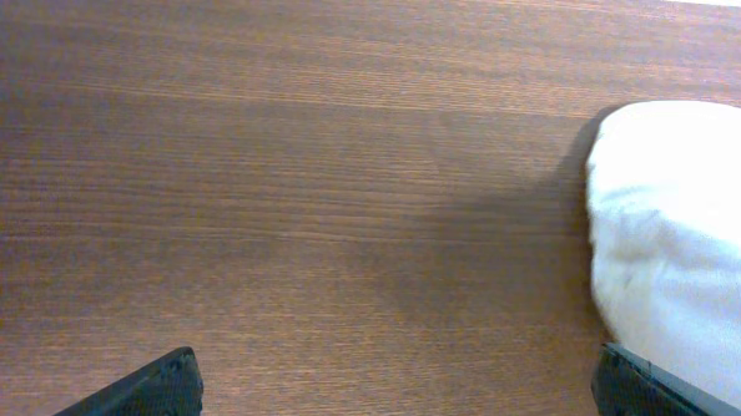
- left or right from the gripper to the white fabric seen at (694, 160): Right.
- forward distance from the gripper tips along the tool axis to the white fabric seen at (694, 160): 22 cm.
